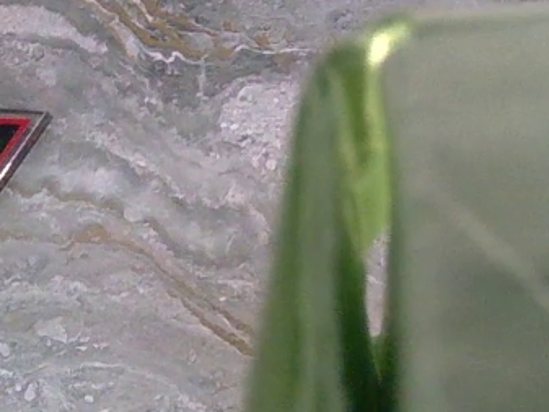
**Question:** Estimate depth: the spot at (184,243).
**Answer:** Approx. 234 mm.

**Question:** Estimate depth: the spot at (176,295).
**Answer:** Approx. 232 mm.

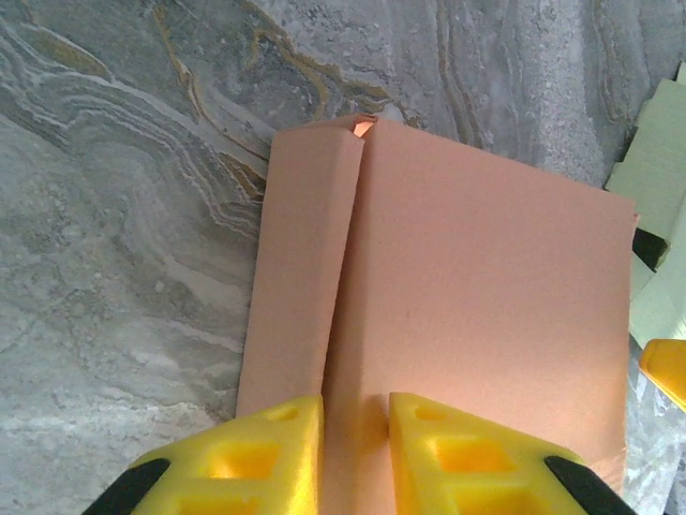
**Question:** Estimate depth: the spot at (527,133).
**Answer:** Approx. 195 mm.

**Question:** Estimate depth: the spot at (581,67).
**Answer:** Approx. 211 mm.

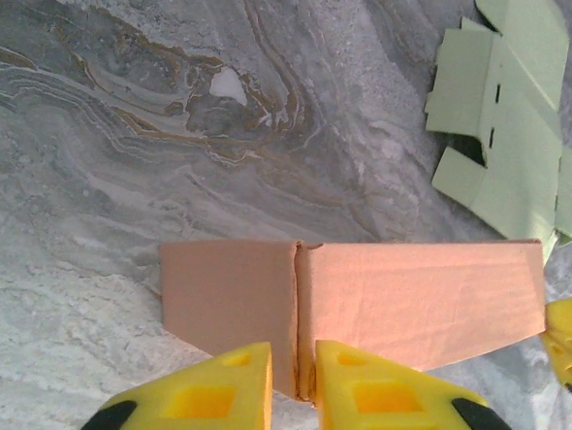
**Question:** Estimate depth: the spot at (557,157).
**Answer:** Approx. 407 mm.

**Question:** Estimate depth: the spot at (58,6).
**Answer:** Approx. 155 mm.

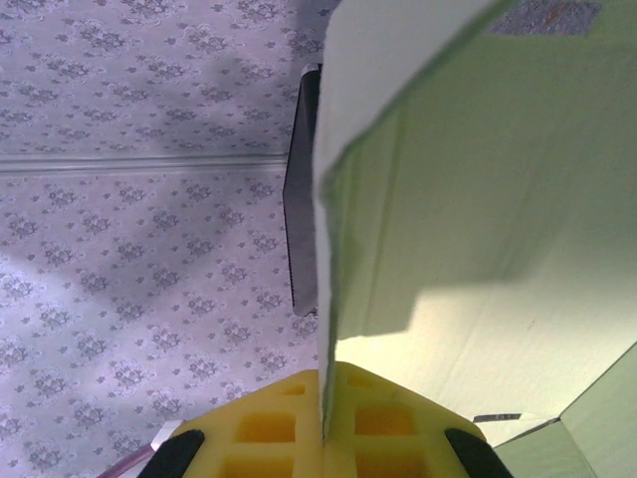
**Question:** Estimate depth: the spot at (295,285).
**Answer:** Approx. 527 mm.

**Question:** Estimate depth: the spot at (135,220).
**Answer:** Approx. 769 mm.

